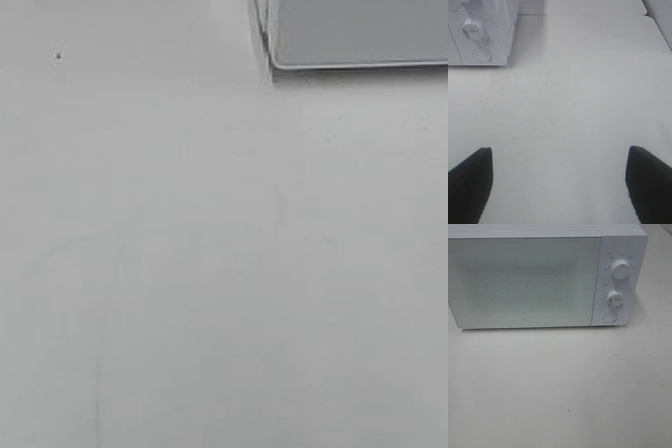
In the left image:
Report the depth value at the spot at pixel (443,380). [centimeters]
About 41.8cm

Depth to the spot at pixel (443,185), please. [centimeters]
About 49.9cm

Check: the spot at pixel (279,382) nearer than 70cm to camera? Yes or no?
Yes

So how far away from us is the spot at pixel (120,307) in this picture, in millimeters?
About 439mm

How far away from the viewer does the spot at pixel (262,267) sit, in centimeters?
About 45.9cm

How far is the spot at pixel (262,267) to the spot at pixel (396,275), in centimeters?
About 6.6cm

